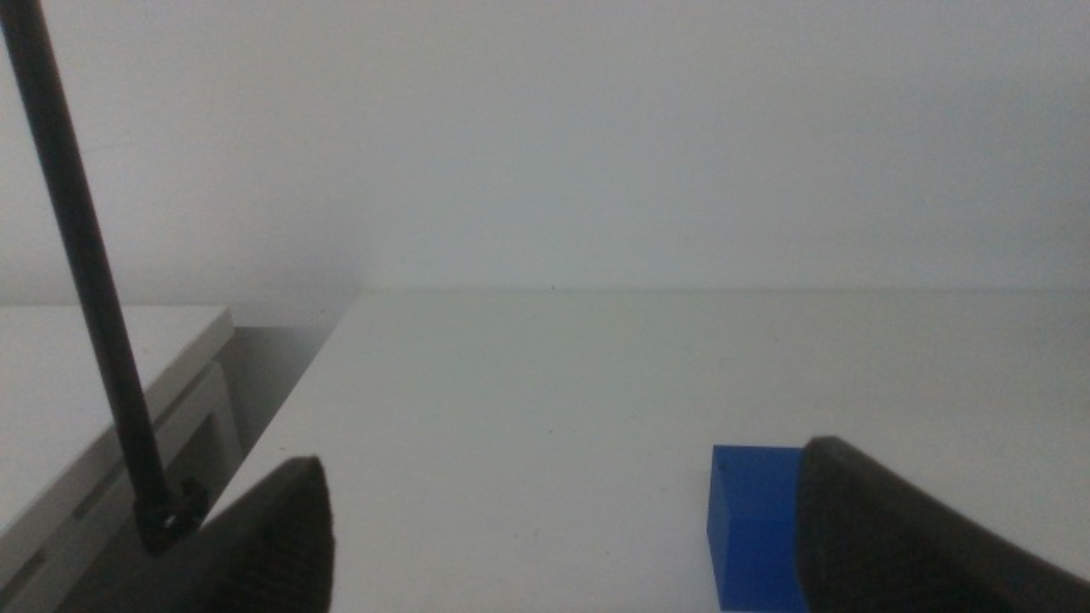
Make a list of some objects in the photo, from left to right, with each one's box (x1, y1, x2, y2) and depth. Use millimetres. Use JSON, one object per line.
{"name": "black pole", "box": [0, 0, 181, 533], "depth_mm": 370}
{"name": "white cabinet", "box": [0, 306, 242, 611], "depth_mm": 458}
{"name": "blue box", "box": [707, 446, 806, 611], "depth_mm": 317}

